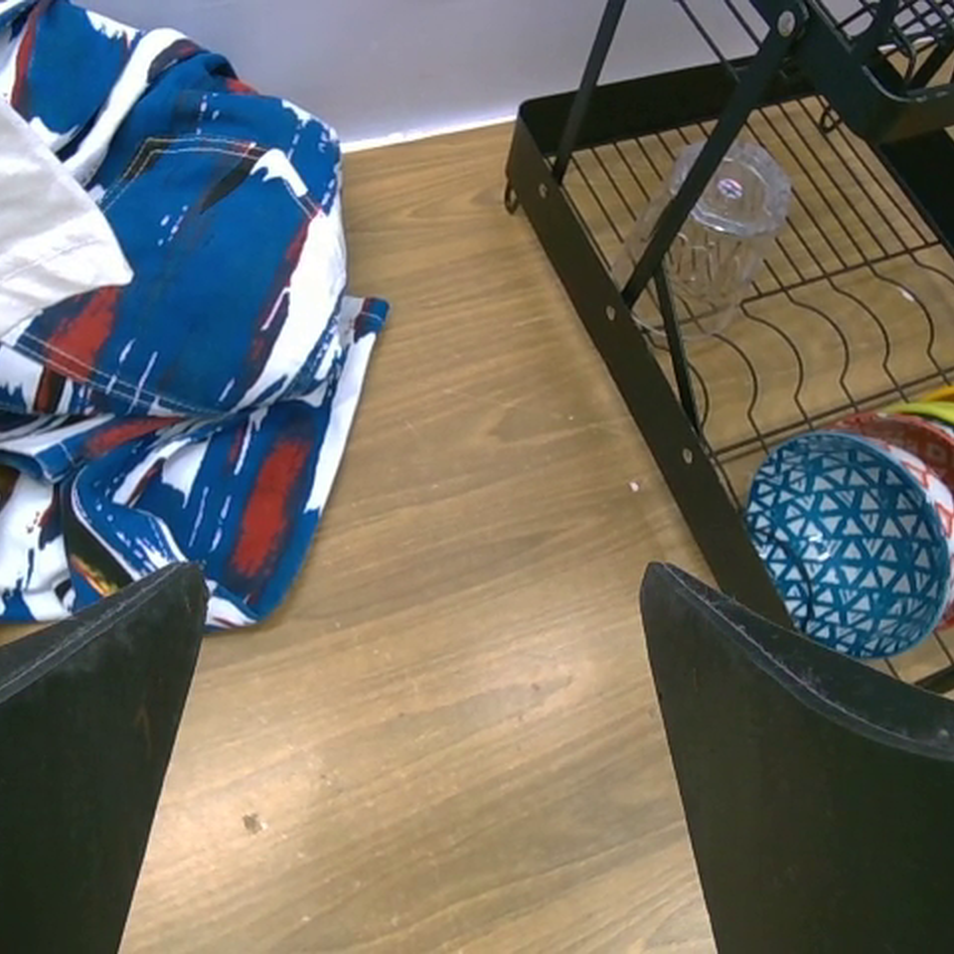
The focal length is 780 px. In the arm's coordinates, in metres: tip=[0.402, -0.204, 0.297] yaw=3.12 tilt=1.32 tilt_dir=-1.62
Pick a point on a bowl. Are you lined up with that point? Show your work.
Bowl: at (849, 537)
Going straight down, the gripper lands at: (379, 751)
Offset right in the image ~ 0.238 m
Offset up in the image ~ 0.102 m
Image right, in the arm's axes = (cos(yaw), sin(yaw)) = (cos(3.12), sin(3.12)) = (-1.000, 0.022)
Image up, in the arm's axes = (-sin(yaw), cos(yaw)) = (-0.022, -1.000)
Move = offset right * image right + offset up * image up = 0.238 * (-1.000, 0.022) + 0.102 * (-0.022, -1.000) = (-0.240, -0.097) m
Goal = tip + move = (0.402, -0.204) + (-0.240, -0.097) = (0.162, -0.301) m
Length of the move = sqrt((-0.240)**2 + (-0.097)**2) = 0.259 m
Lined up (within 0.02 m)? 0.259 >= 0.02, so no
